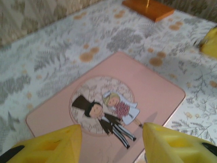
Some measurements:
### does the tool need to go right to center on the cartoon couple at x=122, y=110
yes

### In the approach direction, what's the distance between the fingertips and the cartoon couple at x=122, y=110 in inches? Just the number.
4.4

